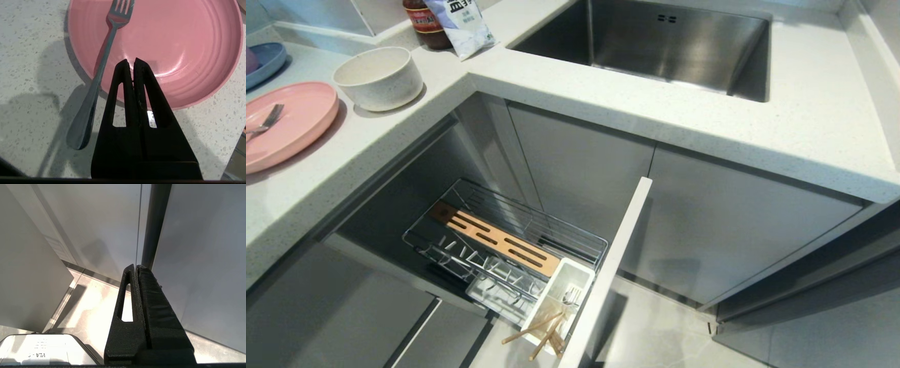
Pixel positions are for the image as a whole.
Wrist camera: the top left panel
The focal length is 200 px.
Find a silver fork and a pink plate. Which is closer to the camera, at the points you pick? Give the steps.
Silver fork: pixel (107, 51), depth ≈ 20.0 cm
Pink plate: pixel (179, 24), depth ≈ 22.8 cm
Comparison: 20.0 < 22.8
Closer to the camera: silver fork
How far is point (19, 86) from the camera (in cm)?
21.0
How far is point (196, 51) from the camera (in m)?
0.22
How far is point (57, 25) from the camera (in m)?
0.23
